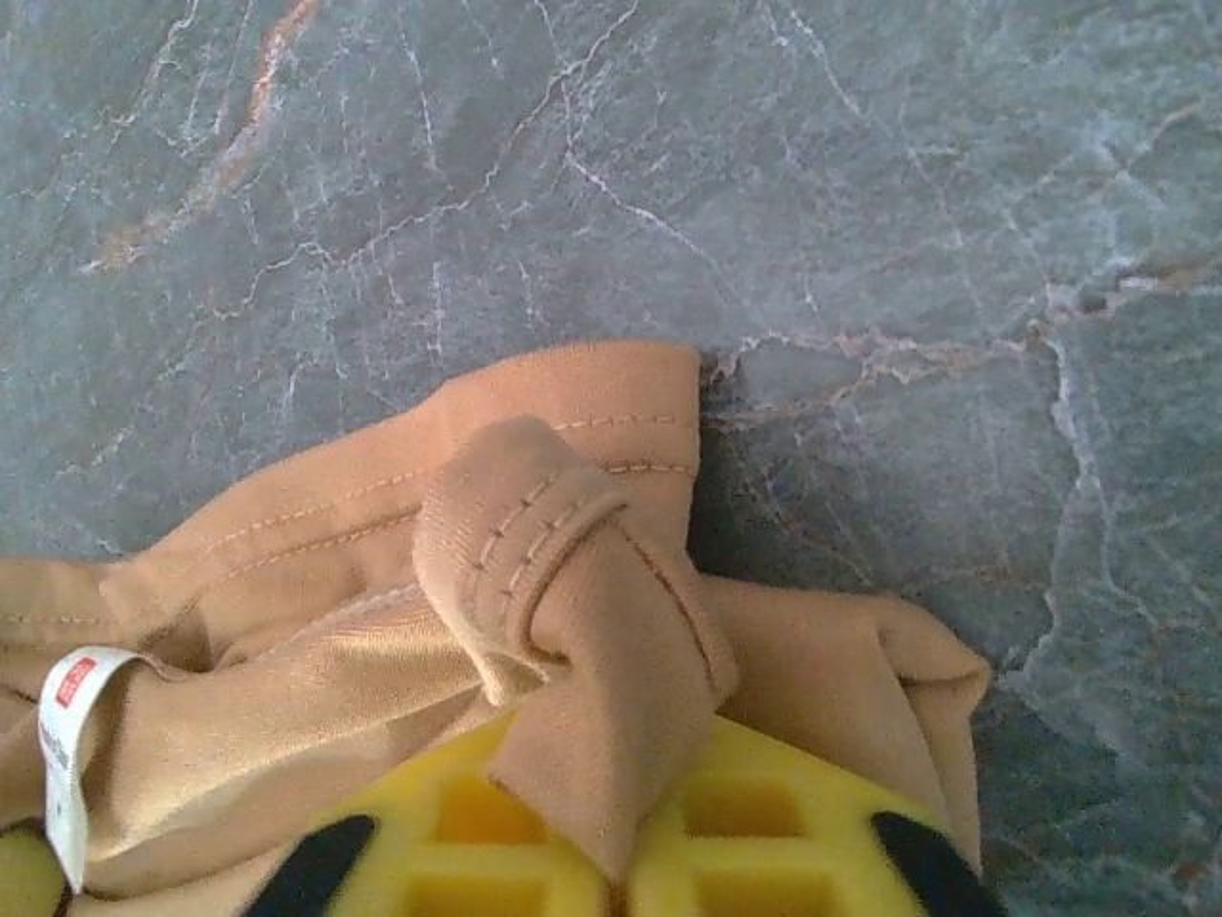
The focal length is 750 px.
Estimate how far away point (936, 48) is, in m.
0.083
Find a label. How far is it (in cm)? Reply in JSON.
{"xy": [73, 686], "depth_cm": 12.3}
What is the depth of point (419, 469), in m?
0.121
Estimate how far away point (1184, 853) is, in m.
0.076
